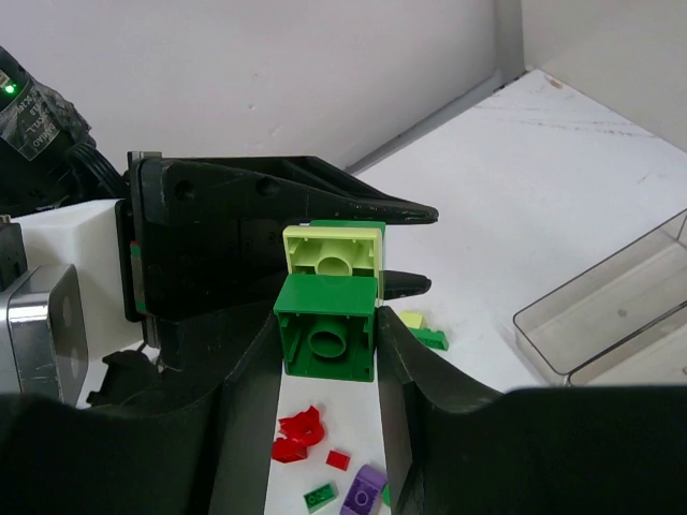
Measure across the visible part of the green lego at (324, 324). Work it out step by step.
Real size: about 3.4 cm
Opposite edges: (322, 378), (326, 275)
Size in the image = sqrt((326 - 322)^2 + (378 - 275)^2) = 103 px
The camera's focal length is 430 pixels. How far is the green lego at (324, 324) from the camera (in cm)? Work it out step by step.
Distance from the camera = focal length * real size / size in the image = 430 * 3.4 / 103 = 14.2 cm
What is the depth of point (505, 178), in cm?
62.3
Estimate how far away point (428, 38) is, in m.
0.726
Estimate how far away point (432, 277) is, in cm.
57.6
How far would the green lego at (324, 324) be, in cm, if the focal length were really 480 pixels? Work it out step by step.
Distance from the camera = focal length * real size / size in the image = 480 * 3.4 / 103 = 15.8 cm
